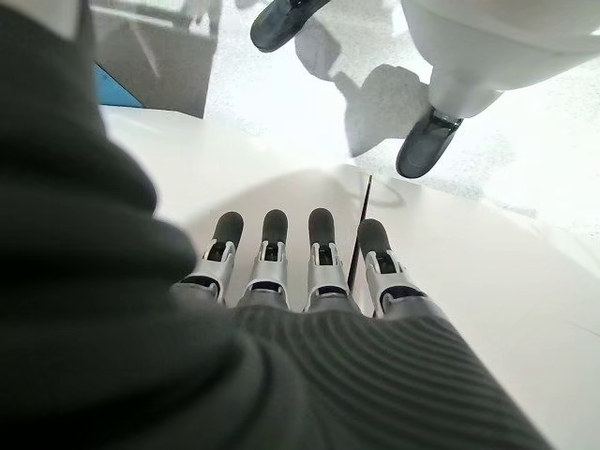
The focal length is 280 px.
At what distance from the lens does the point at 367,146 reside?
1.793 ft

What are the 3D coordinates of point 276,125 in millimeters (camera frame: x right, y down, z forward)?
(-1, -212, 586)

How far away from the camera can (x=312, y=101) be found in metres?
0.551

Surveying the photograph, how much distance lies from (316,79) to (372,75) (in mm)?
103

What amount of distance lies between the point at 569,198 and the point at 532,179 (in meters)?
0.068

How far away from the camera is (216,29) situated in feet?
1.838

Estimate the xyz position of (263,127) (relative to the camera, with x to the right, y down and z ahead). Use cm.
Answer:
(-2.7, -21.0, 59.4)

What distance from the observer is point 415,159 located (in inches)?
20.35

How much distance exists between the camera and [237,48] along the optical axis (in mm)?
563

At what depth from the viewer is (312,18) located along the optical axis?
508mm

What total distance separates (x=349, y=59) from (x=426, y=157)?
227 millimetres

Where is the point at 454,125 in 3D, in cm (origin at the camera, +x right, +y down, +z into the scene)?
(29.9, -16.9, 47.0)

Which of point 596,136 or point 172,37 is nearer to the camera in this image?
point 596,136

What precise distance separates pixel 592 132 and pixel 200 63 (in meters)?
0.714

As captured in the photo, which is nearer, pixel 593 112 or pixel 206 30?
pixel 593 112

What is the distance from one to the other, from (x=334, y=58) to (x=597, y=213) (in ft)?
1.730

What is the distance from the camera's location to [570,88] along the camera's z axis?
42.7 centimetres

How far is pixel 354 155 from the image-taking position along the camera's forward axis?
0.559 metres

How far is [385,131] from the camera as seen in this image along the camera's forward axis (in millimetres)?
529

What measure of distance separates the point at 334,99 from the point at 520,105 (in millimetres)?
305
